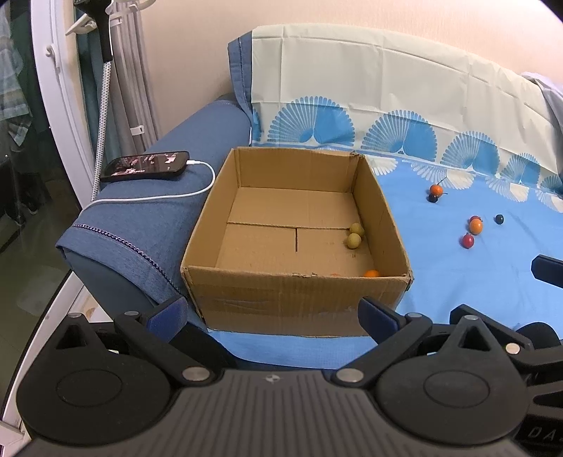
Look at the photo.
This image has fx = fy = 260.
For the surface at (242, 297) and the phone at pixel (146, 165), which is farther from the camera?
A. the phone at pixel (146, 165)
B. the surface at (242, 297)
A
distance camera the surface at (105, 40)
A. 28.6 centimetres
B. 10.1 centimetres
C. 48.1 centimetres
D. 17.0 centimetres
C
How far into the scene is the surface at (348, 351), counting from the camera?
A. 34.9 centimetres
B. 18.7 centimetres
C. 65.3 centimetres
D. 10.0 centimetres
A
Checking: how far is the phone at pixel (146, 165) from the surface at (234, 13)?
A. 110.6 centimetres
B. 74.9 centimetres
B
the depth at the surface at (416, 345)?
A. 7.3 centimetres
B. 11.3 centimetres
A
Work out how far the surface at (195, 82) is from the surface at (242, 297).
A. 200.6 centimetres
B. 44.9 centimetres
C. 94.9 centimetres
C
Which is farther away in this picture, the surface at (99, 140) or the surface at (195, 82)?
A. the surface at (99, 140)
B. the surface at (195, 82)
B
